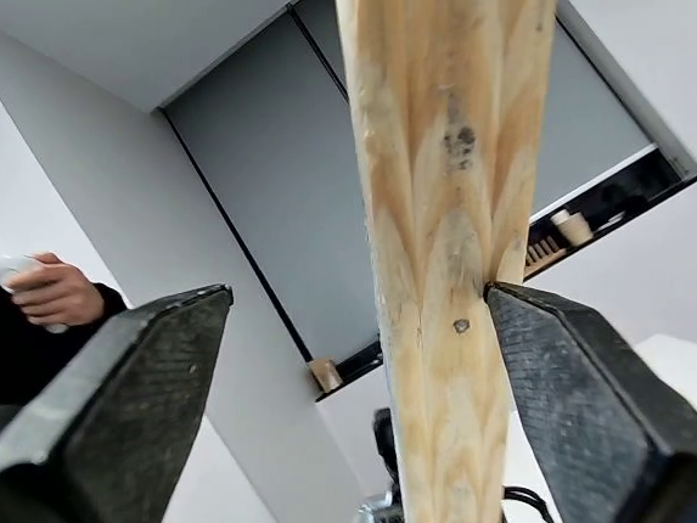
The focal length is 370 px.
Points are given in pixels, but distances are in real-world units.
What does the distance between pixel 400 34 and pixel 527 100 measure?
0.109 ft

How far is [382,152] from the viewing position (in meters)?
0.087

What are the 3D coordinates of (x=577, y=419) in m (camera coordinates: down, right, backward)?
(0.027, 0.039, -0.061)

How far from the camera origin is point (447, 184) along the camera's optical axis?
91 mm

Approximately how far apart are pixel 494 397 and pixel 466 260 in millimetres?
52

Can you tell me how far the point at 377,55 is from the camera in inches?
3.10

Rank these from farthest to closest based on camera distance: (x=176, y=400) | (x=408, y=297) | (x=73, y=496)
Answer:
(x=408, y=297), (x=176, y=400), (x=73, y=496)

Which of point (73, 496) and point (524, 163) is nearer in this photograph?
point (73, 496)

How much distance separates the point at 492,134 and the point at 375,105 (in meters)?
0.028

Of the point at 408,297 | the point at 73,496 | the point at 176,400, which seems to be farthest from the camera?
the point at 408,297

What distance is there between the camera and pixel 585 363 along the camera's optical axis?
0.196ft

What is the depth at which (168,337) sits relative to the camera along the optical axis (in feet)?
0.232

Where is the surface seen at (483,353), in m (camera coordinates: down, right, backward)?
(0.028, 0.041, -0.110)

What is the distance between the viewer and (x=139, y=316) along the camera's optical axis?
7.2cm

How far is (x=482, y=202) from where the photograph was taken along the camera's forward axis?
0.094 meters

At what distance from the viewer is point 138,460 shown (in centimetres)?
6.3

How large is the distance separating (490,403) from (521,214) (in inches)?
2.51

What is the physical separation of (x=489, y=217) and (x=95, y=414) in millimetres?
92

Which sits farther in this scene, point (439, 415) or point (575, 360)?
point (439, 415)

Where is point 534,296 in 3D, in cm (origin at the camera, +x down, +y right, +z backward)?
(0.8, 4.1, -8.0)

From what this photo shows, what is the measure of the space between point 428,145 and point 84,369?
3.18 inches

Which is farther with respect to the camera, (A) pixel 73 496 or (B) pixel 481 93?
(B) pixel 481 93

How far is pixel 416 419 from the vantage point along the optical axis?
121mm
